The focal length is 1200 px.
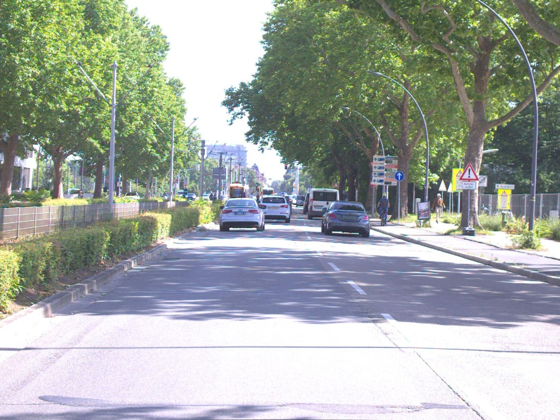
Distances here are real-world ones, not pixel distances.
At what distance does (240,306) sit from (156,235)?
45.9 ft

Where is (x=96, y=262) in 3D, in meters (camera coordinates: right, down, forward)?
(-3.17, 0.90, 20.64)

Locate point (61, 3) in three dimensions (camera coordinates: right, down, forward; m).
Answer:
(-13.10, -12.31, 71.76)

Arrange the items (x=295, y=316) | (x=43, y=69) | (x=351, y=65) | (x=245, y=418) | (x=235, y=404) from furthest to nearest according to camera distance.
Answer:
(x=43, y=69)
(x=351, y=65)
(x=295, y=316)
(x=235, y=404)
(x=245, y=418)

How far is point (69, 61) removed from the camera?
3005 inches

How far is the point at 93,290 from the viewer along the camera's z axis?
58.0ft

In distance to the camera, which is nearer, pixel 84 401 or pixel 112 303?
pixel 84 401

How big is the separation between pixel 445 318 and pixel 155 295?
4890mm

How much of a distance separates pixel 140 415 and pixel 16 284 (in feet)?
18.7

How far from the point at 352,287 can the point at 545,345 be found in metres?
7.30

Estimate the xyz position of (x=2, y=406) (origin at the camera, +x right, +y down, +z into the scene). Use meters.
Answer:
(-2.06, 1.45, 8.88)

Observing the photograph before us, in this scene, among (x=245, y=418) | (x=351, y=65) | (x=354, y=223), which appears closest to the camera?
(x=245, y=418)

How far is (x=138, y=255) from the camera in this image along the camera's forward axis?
2676 cm

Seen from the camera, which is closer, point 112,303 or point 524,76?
point 112,303

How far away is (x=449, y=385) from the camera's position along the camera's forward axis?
10.1 metres

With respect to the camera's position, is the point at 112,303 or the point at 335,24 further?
the point at 335,24

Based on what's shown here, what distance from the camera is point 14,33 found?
69710mm

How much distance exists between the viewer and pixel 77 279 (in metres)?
18.6

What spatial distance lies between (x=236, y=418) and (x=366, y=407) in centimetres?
104

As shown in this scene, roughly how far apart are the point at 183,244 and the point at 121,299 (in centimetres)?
1852

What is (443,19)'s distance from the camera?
48.3m

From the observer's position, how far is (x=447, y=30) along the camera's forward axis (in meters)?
45.4

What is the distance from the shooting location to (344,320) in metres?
15.2
